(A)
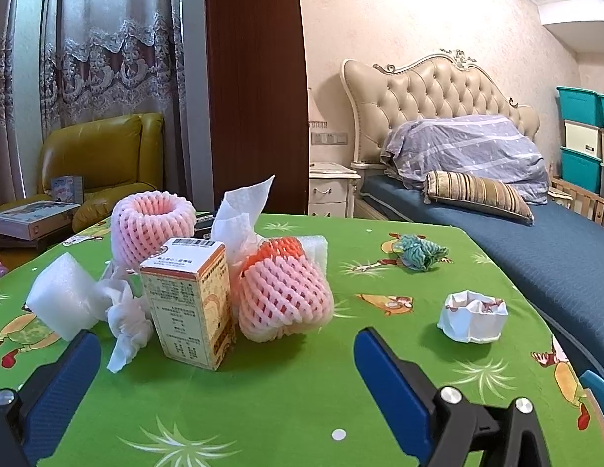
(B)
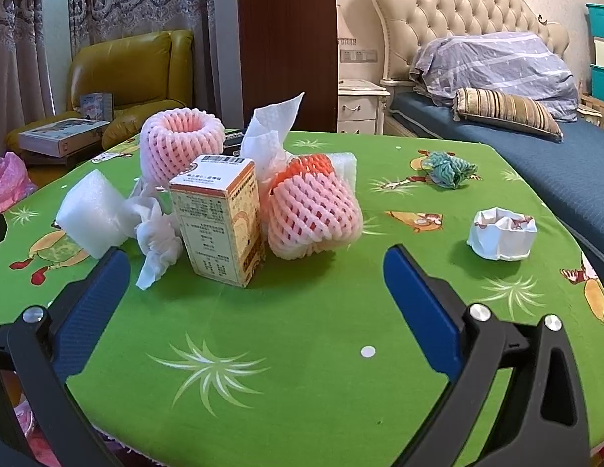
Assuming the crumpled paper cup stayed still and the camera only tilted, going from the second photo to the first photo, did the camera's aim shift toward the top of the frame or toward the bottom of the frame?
toward the top of the frame

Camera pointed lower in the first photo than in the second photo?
no

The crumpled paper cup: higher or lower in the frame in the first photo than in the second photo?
lower

